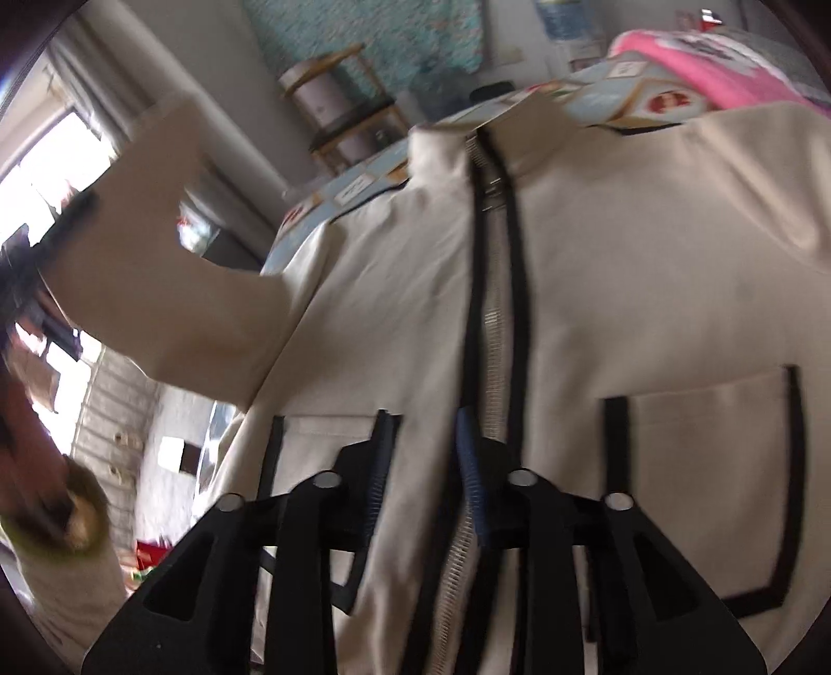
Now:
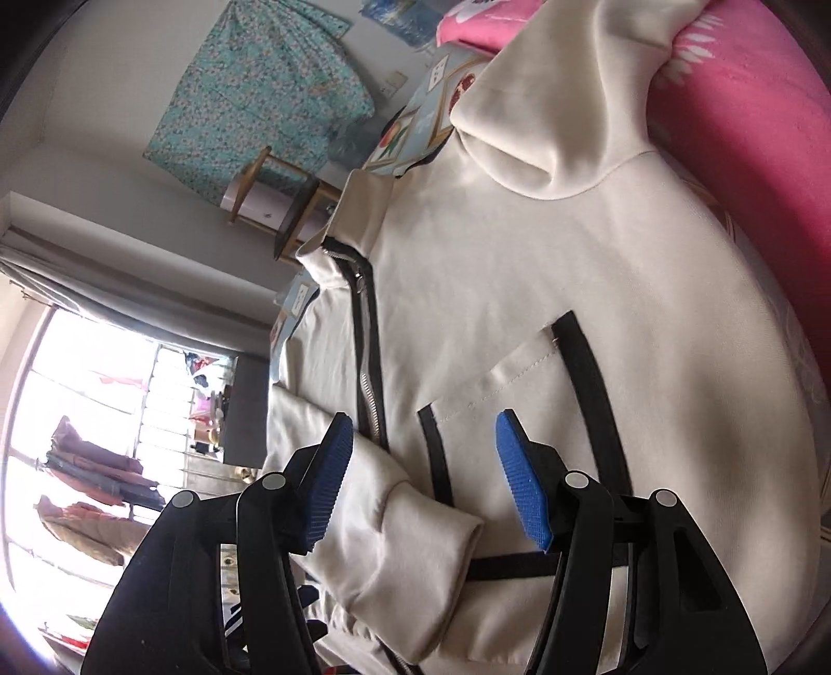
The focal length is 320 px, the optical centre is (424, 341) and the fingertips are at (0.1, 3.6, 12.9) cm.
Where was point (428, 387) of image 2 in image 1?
[617, 372]
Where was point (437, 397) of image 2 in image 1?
[640, 392]
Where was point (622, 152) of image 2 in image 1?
out of view
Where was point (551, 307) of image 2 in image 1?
[784, 351]
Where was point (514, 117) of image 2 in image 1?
[772, 170]
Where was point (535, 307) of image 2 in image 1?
[770, 343]
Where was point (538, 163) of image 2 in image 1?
[794, 225]
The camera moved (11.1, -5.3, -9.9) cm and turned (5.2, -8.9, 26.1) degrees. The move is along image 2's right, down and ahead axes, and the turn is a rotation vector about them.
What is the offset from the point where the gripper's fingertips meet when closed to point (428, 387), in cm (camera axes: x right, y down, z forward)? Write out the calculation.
In image 1: (617, 372)
Lens distortion: too large to triangulate
Depth by eye ~ 21.0 cm
Right of the camera = (x - centre x) * depth / focal length = (428 - 424) * 21.0 / 320 = 0.3 cm
Down from the camera = (y - centre y) * depth / focal length = (387 - 341) * 21.0 / 320 = 3.0 cm
From the fingertips = (right, down, depth) - fingertips = (0.3, 3.0, 21.0) - (0.1, 3.6, 12.9) = (0.2, -0.6, 8.1) cm
Between the fingers? no
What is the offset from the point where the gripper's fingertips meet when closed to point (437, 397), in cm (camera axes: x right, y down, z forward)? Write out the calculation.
In image 1: (640, 392)
Lens distortion: too large to triangulate
Depth by eye ~ 20.3 cm
Right of the camera = (x - centre x) * depth / focal length = (437 - 424) * 20.3 / 320 = 0.8 cm
Down from the camera = (y - centre y) * depth / focal length = (397 - 341) * 20.3 / 320 = 3.6 cm
From the fingertips = (right, down, depth) - fingertips = (0.8, 3.6, 20.3) - (0.1, 3.6, 12.9) = (0.7, 0.0, 7.4) cm
Between the fingers? no
